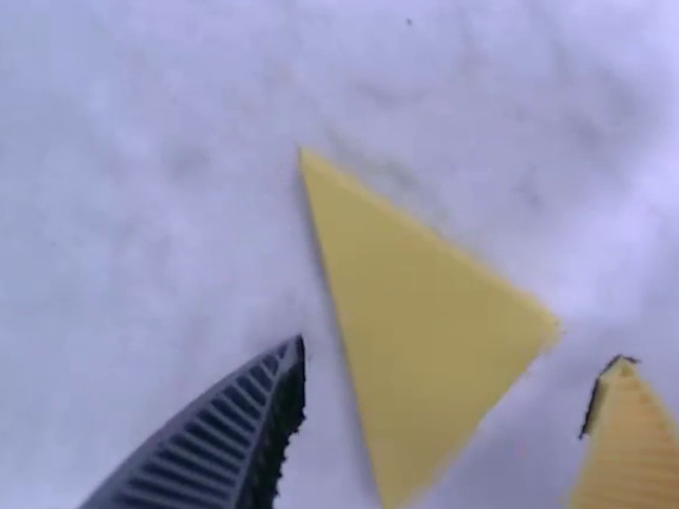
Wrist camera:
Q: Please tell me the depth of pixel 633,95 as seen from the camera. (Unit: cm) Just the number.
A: 10.3
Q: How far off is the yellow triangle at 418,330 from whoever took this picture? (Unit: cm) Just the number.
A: 11.9
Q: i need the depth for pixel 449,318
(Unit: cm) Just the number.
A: 11.8
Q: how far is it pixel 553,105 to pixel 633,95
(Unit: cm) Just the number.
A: 1.4
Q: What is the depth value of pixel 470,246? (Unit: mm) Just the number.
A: 116
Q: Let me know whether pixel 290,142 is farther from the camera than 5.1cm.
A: yes
